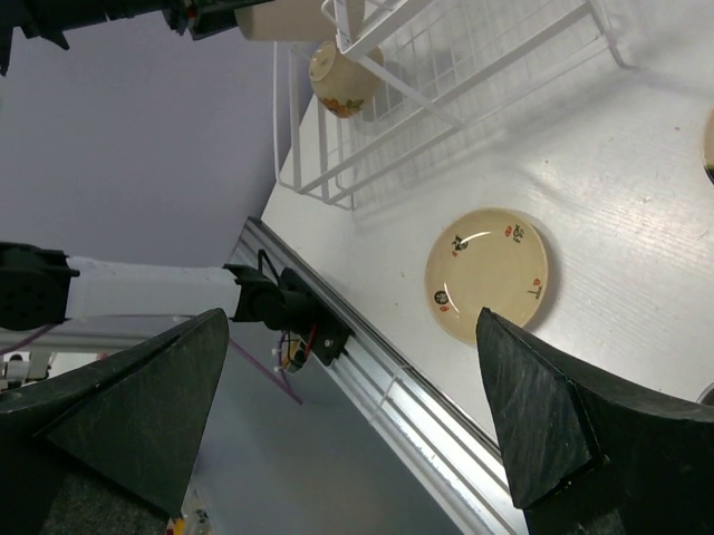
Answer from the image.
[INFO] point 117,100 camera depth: 67.5 cm.
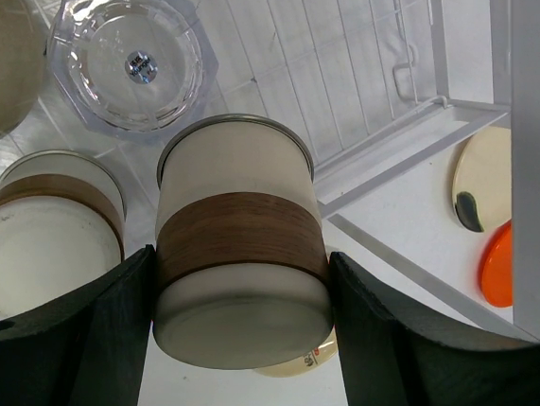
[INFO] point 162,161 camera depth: 16.2 cm.
